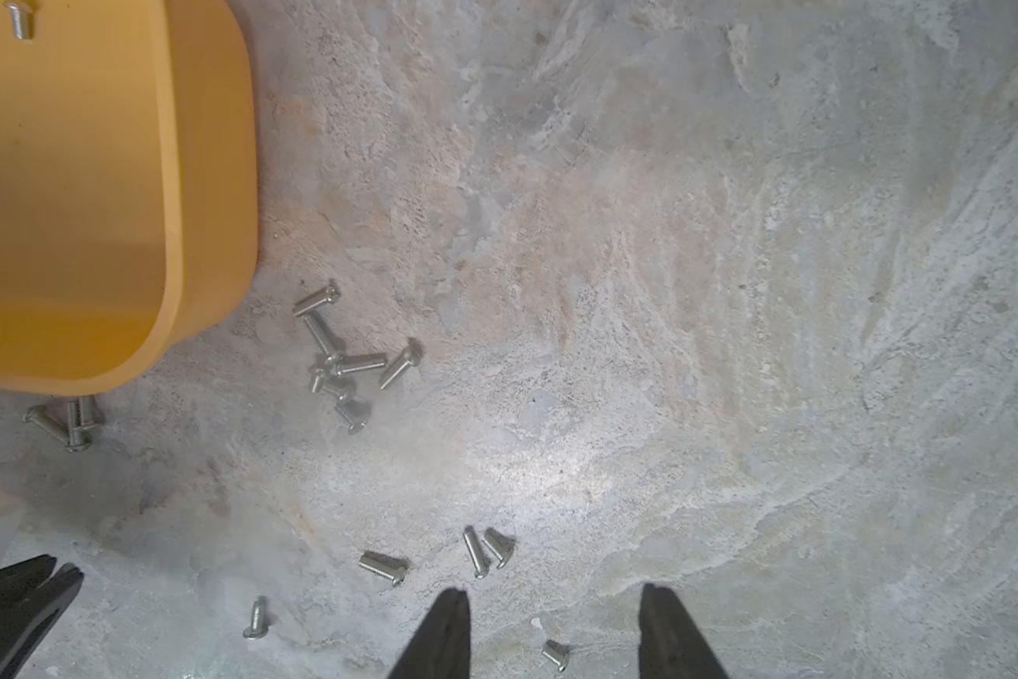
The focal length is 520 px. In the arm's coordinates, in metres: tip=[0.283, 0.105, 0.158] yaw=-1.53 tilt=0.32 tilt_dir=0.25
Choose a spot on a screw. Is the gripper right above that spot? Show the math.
Screw: pixel (254, 629)
Where the gripper would land: (580, 379)
Offset right in the image: about -0.170 m
Offset up in the image: about -0.131 m
Image right, in the arm's axes = (cos(yaw), sin(yaw)) = (cos(-1.53), sin(-1.53)) = (0.041, -0.999)
Image up, in the arm's axes = (-sin(yaw), cos(yaw)) = (0.999, 0.041)
Move = offset right * image right + offset up * image up = -0.170 * (0.041, -0.999) + (-0.131) * (0.999, 0.041) = (-0.138, 0.164) m
Goal = tip + move = (0.283, 0.105) + (-0.138, 0.164) = (0.145, 0.269) m
Distance to move = sqrt((-0.138)^2 + 0.164^2) = 0.214 m
Lined up (within 0.02 m)? 0.214 >= 0.02, so no
